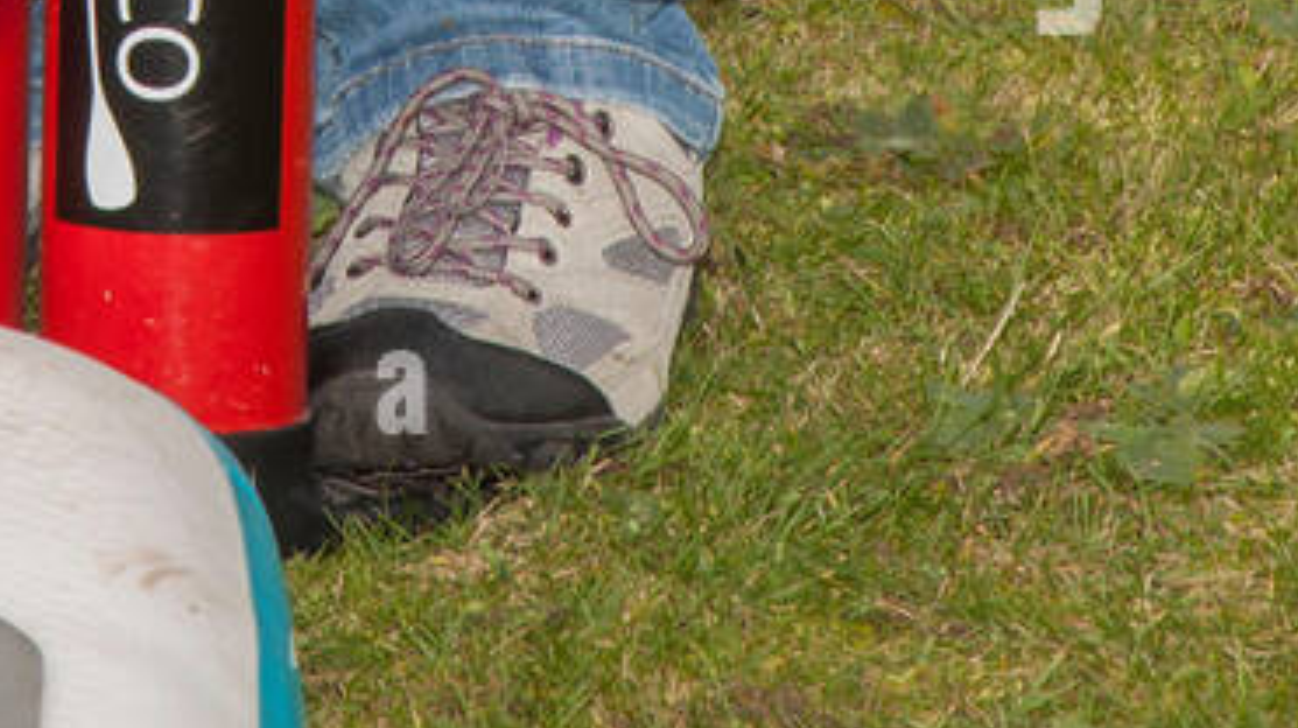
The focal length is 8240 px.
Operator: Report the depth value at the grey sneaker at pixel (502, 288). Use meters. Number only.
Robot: 2.58
